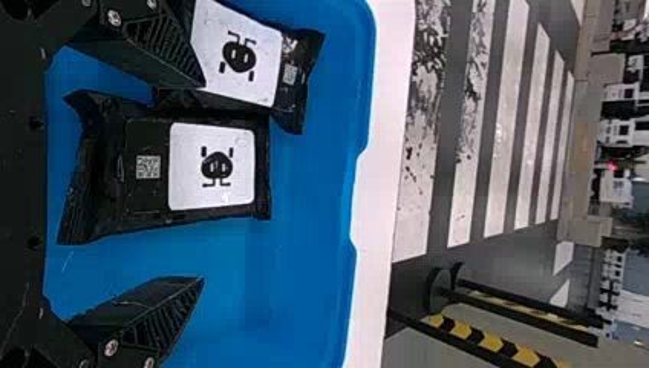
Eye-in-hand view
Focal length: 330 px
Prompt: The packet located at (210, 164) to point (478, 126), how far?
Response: 106.5 in.

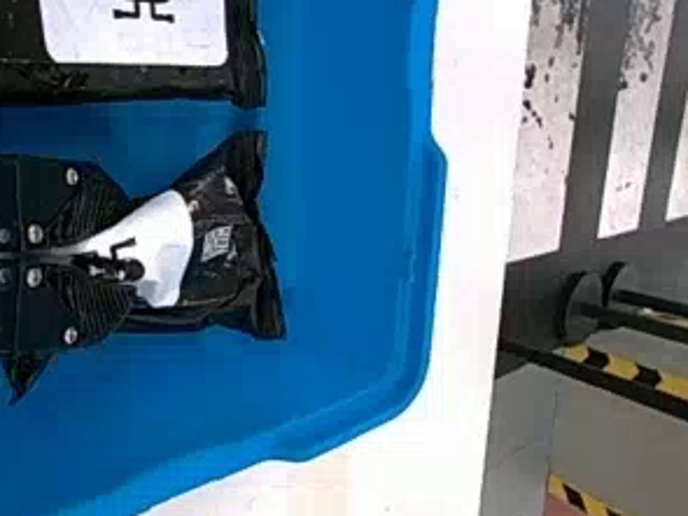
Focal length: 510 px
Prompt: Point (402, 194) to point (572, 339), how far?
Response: 90.2 in.

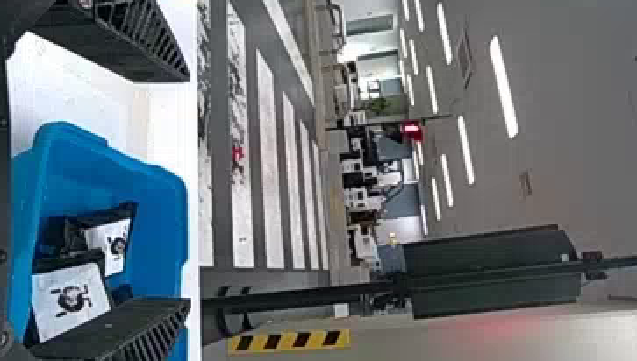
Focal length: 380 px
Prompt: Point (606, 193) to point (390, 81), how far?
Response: 217.5 in.

